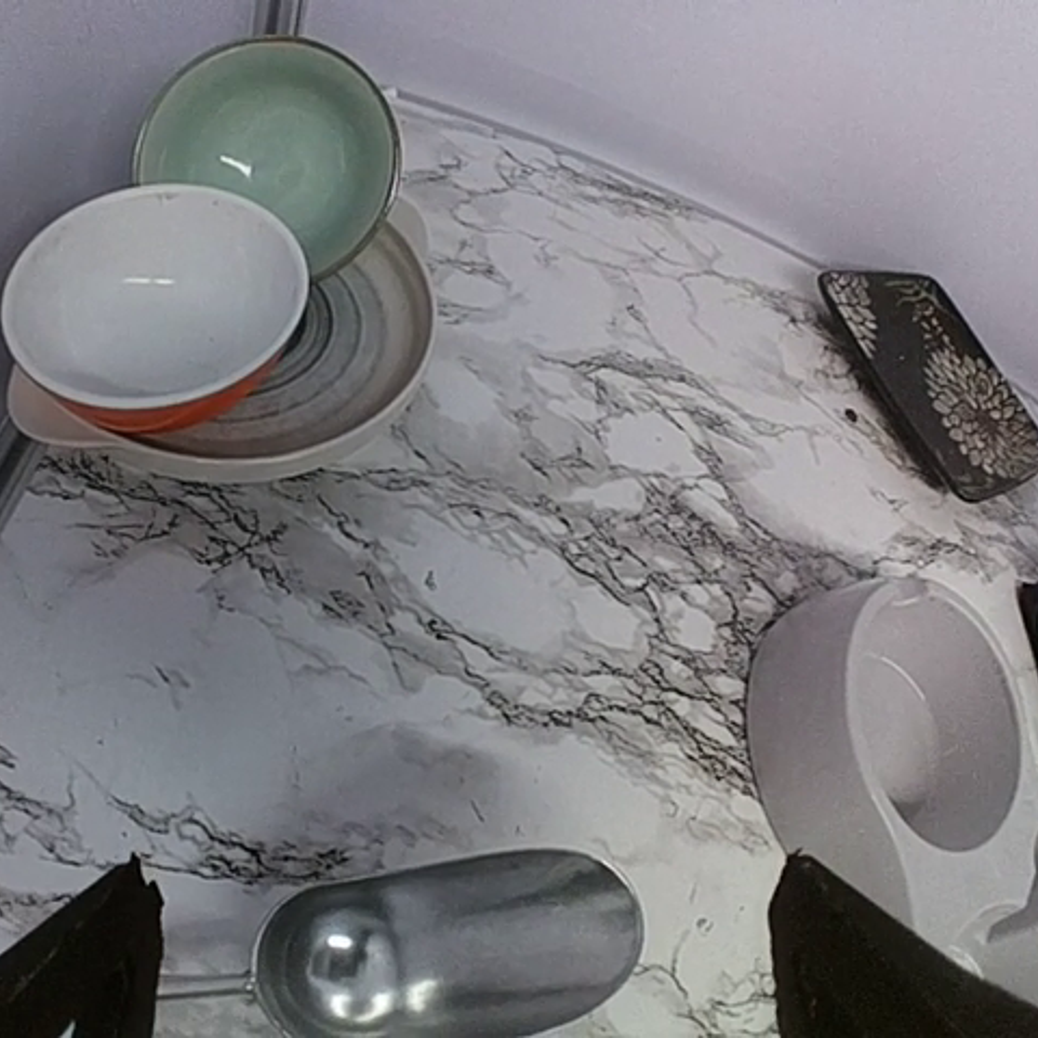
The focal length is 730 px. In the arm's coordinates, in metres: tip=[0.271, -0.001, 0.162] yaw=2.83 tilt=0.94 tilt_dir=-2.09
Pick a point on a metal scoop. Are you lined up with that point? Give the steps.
Metal scoop: at (494, 946)
Going straight down, the gripper lands at: (356, 899)
Error right in the image ≈ 0.038 m
Error up in the image ≈ -0.014 m
Image right, in the arm's axes = (cos(yaw), sin(yaw)) = (cos(2.83), sin(2.83)) = (-0.952, 0.307)
Image up, in the arm's axes = (-sin(yaw), cos(yaw)) = (-0.307, -0.952)
Move = error right × image right + error up × image up = 0.038 × (-0.952, 0.307) + (-0.014) × (-0.307, -0.952) = (-0.032, 0.025) m
New position = tip + move = (0.271, -0.001) + (-0.032, 0.025) = (0.239, 0.024) m
Distance to move = √((-0.032)² + 0.025²) = 0.041 m
Lined up (within 0.02 m)? 0.041 ≥ 0.02, so no
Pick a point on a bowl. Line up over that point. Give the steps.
Bowl: at (277, 120)
Going straight down, the gripper lands at: (356, 899)
Error right in the image ≈ -0.063 m
Error up in the image ≈ 0.309 m
Image right, in the arm's axes = (cos(yaw), sin(yaw)) = (cos(2.83), sin(2.83)) = (-0.952, 0.307)
Image up, in the arm's axes = (-sin(yaw), cos(yaw)) = (-0.307, -0.952)
Move = error right × image right + error up × image up = -0.063 × (-0.952, 0.307) + 0.309 × (-0.307, -0.952) = (-0.035, -0.314) m
New position = tip + move = (0.271, -0.001) + (-0.035, -0.314) = (0.236, -0.315) m
Distance to move = √((-0.035)² + (-0.314)²) = 0.316 m
Lined up to begin with (within 0.02 m)? 0.316 ≥ 0.02, so no
